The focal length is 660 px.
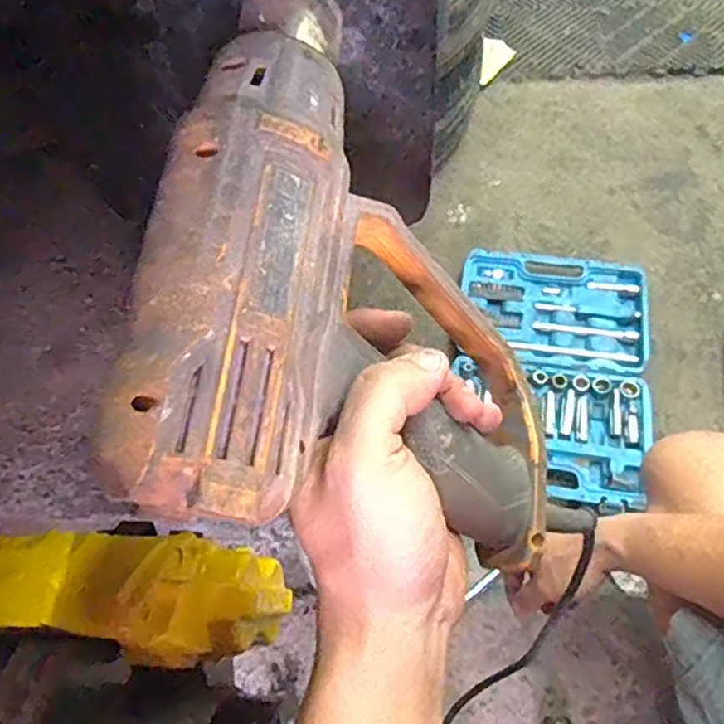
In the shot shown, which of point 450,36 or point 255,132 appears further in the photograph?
point 450,36

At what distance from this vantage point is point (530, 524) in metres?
0.28

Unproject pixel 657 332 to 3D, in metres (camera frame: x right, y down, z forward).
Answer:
(0.441, -0.043, 0.976)

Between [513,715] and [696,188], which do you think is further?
[696,188]

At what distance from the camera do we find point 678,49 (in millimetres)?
1252

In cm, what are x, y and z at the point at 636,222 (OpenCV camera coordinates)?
(45.4, -23.0, 107.6)

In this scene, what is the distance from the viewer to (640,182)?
1120 millimetres

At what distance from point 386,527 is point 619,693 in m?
0.67

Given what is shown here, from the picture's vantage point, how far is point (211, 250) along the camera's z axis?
0.22 meters

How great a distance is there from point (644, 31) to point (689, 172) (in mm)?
371

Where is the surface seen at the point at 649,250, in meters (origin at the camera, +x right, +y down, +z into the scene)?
(0.462, -0.179, 1.047)

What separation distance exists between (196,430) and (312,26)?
186 mm

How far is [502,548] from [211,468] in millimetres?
149

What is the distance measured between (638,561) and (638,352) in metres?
0.46

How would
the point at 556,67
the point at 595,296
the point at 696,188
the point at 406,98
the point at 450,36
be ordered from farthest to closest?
1. the point at 556,67
2. the point at 696,188
3. the point at 595,296
4. the point at 450,36
5. the point at 406,98

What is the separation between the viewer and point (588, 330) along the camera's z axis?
97.1 cm

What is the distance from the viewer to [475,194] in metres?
1.13

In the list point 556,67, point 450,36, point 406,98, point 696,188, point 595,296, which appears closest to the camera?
point 406,98

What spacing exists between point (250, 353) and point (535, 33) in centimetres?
133.1

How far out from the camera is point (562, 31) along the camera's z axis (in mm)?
1309

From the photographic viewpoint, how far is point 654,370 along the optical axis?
0.95 m

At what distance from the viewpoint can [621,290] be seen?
0.99 m
